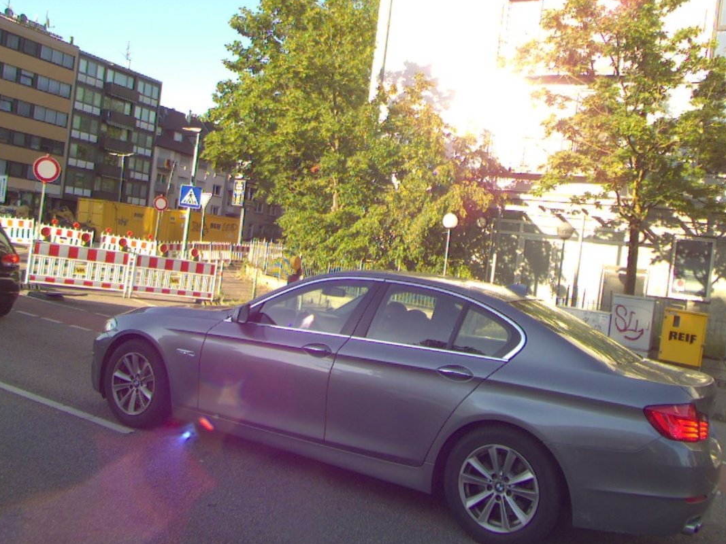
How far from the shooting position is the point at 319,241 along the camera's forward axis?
62.5 ft

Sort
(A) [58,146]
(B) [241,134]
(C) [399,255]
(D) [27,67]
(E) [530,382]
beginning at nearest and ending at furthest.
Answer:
(E) [530,382]
(C) [399,255]
(B) [241,134]
(D) [27,67]
(A) [58,146]

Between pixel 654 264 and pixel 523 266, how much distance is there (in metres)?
3.59

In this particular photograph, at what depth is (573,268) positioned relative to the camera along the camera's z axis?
19369 mm

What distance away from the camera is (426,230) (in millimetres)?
16653

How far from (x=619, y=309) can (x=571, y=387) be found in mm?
10371

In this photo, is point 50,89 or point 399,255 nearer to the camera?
point 399,255

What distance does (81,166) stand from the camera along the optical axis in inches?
2743

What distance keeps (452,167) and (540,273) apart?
4.25m

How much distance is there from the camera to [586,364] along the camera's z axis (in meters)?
3.88

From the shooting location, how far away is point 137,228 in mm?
45457

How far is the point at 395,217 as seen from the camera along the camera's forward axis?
17.5m

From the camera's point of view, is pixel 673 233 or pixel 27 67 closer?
pixel 673 233

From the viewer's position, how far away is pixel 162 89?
7852 cm

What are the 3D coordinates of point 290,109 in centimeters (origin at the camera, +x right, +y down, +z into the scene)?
(-238, -521, 2216)

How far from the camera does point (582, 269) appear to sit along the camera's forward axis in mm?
19161

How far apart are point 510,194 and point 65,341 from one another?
14403 mm

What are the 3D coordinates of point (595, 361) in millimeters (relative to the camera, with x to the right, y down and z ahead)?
(1332, 491, 3859)

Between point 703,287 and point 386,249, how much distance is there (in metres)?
9.39

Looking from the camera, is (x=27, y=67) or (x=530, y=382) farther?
(x=27, y=67)

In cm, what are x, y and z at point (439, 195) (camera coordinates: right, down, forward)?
(193, -185, 1683)

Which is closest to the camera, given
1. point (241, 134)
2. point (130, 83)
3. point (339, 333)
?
point (339, 333)

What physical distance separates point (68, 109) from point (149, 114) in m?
11.0
